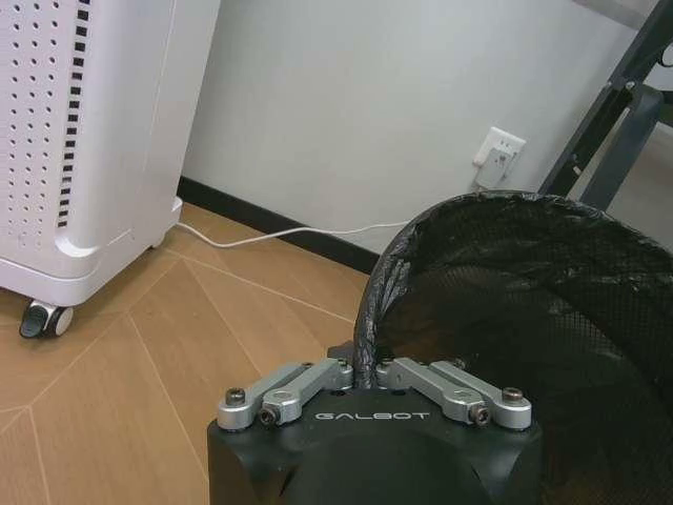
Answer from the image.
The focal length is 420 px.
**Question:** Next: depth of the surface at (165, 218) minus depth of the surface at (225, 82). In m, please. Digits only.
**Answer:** -0.168

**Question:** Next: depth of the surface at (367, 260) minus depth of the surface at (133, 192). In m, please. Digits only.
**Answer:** 0.477

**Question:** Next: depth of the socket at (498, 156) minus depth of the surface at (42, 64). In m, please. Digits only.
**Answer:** 0.482

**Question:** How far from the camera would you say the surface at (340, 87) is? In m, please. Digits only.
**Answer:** 0.874

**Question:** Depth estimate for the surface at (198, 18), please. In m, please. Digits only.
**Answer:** 0.544

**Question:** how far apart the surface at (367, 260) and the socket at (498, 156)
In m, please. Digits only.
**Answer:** 0.381

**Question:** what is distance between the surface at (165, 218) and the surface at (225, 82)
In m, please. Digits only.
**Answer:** 0.358

